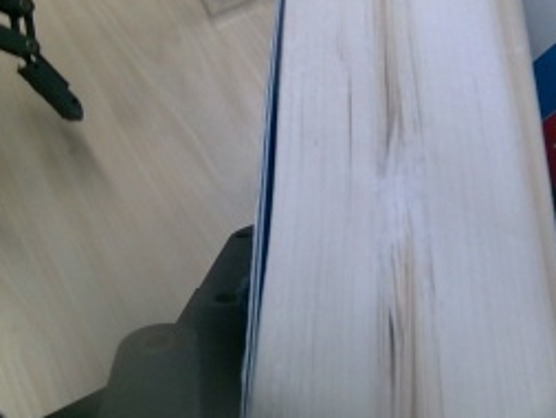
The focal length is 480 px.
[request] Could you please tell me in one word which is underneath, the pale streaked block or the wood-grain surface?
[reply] Surface
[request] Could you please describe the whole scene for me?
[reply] A long, pale block with brownish streaks and a thin dark blue edge on its left fills much of the view. Behind it is a light wood-grain surface, with dark mechanical parts at the lower left and upper left. Small patches of blue and red show at the right edge.
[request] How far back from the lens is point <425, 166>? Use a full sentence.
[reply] In this image, the depth of point <425, 166> is roughly 75 mm.
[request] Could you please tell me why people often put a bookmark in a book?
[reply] A bookmark helps them find the page where they stopped reading.
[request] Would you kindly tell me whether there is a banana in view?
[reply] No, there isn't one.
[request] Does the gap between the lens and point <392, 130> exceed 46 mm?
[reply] Yes
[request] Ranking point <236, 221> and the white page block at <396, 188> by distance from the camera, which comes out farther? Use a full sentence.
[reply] Depth comparison of point <236, 221> and the white page block at <396, 188>: the farther is point <236, 221>.
